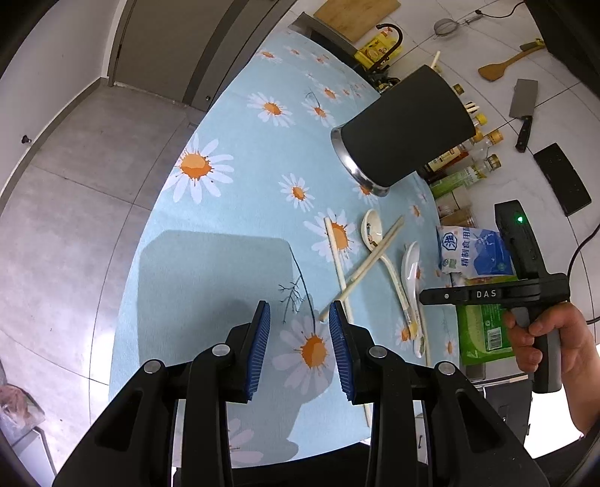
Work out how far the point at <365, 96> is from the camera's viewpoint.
Estimated at 0.503 m.
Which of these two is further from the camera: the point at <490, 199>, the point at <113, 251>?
The point at <113, 251>.
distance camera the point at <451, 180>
Approximately 0.444 m.
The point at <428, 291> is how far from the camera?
Maybe 0.245 m.
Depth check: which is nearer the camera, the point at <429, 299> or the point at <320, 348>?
The point at <320, 348>.
